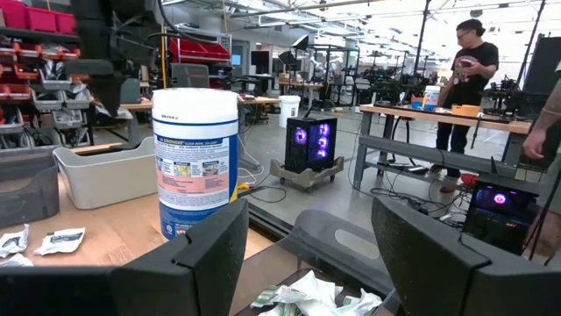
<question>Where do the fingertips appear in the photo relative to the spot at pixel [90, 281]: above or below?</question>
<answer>Above.</answer>
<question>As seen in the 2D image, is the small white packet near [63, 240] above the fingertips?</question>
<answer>No.</answer>
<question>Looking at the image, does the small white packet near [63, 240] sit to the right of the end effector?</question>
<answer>No.</answer>
